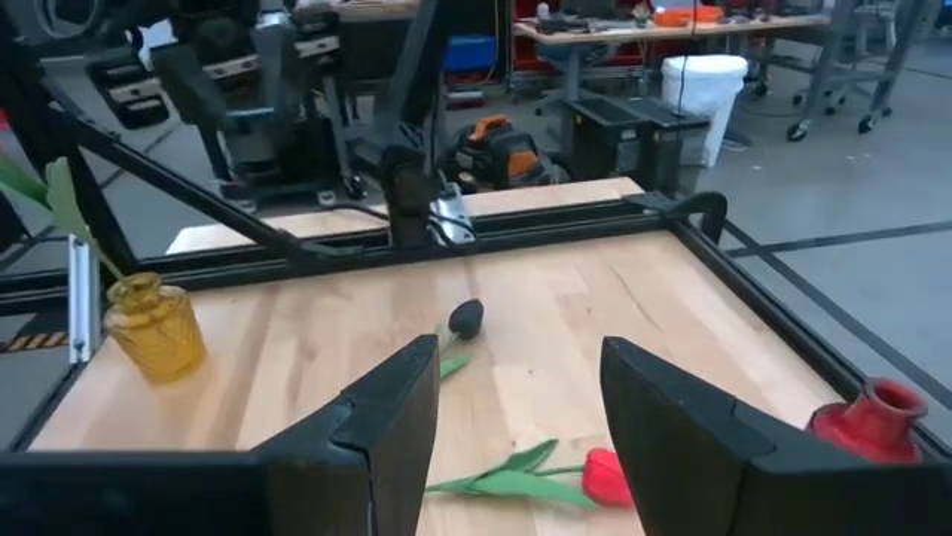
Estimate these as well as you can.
Which word wrongly describes where the yellow vase is relative to the green leaf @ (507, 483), left or right?
Answer:
Right.
Ranking the objects by how close they appear to the image's bottom edge, closest first, does the yellow vase rank above the red flower @ (606, 490)?
Answer:
No.
Asked which side of the yellow vase the red flower @ (606, 490) is on, which answer would be a lie, right or left?
Answer:
Left.
